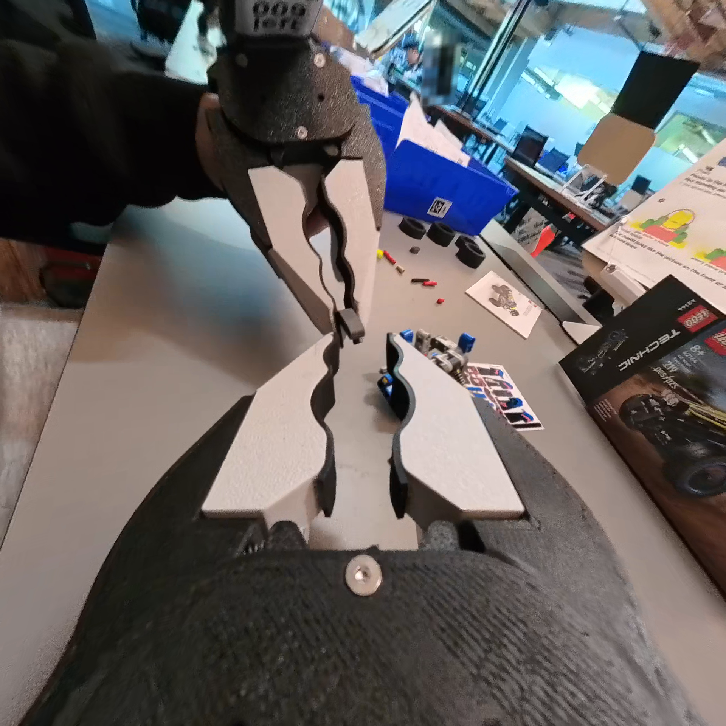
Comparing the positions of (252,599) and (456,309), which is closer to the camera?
(252,599)

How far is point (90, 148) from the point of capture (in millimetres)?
184

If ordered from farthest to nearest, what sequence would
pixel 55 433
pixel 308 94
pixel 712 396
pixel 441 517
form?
pixel 712 396
pixel 308 94
pixel 55 433
pixel 441 517

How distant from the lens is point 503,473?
70 millimetres

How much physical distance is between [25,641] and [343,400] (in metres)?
0.17

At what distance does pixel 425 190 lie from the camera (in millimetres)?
508

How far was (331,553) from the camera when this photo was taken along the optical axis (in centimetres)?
5.3

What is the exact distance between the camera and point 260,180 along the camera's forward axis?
0.16 m

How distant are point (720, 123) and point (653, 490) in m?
7.79

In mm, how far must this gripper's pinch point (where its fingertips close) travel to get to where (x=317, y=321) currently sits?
35

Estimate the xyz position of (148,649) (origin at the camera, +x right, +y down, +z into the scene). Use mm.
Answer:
(-29, 39, 42)

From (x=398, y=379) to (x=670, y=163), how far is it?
762.3 cm

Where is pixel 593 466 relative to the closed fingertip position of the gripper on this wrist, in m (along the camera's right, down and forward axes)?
(0.218, 0.112, 0.135)

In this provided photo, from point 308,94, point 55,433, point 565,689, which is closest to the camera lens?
point 565,689

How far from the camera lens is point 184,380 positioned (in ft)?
0.59

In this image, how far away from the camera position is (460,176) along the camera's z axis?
19.89 inches

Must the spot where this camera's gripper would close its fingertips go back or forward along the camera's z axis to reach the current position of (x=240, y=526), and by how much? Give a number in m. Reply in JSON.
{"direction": "back", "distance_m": 0.093}

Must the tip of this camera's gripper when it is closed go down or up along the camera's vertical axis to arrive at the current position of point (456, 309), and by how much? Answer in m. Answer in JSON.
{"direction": "up", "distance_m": 0.052}

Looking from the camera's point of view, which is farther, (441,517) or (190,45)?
(190,45)

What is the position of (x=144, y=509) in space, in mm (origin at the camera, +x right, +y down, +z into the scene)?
(-45, 30, 63)

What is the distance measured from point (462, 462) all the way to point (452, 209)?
59.2cm

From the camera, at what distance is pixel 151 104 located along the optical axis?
0.18 m

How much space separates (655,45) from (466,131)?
191.44 inches

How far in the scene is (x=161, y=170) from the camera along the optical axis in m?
0.20

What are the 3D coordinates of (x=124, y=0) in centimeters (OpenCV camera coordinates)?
(-227.9, -347.0, 291.6)

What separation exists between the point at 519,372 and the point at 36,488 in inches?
15.07

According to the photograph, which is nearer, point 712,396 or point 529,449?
point 529,449
